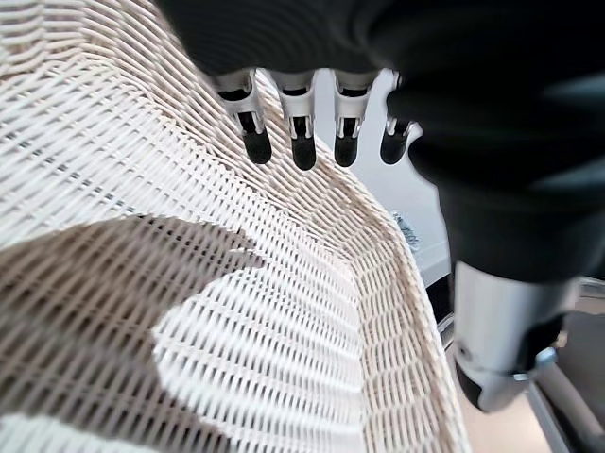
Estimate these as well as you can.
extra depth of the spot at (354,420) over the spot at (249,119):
8.5 cm
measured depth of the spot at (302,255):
25.4 cm
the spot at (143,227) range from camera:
15.5 cm
